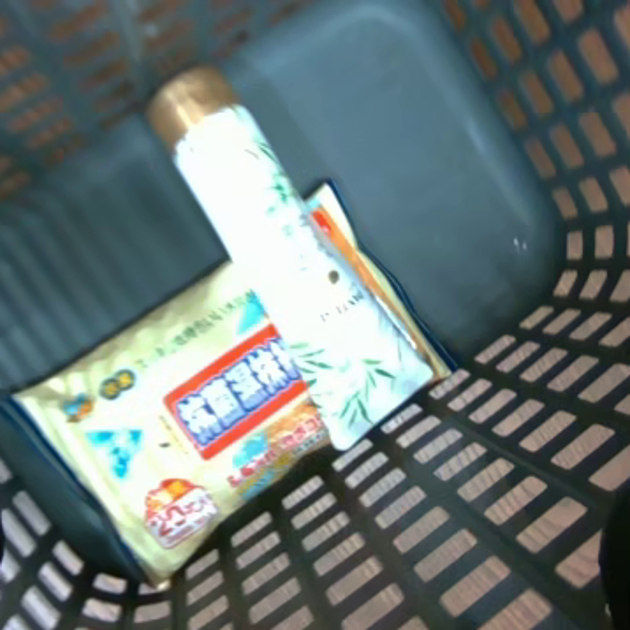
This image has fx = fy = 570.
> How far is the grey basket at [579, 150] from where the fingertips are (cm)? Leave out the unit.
31
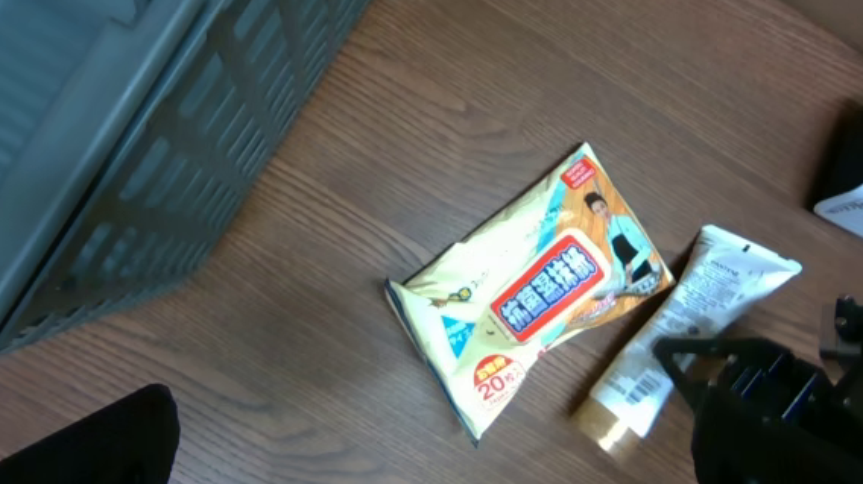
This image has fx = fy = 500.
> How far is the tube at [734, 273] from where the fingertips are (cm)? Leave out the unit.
37
